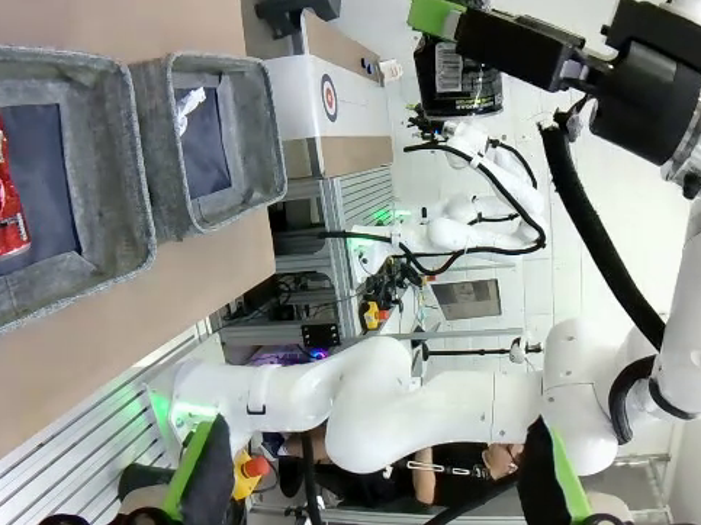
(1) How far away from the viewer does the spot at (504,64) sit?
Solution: 0.24 m
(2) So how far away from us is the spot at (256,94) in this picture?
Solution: 0.80 m
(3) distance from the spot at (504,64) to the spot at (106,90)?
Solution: 0.42 m
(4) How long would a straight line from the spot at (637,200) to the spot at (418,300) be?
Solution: 1.62 m
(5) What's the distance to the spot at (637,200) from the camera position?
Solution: 2.98 m
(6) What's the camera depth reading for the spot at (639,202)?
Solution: 2.98 m
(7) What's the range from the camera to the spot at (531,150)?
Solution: 3.11 m
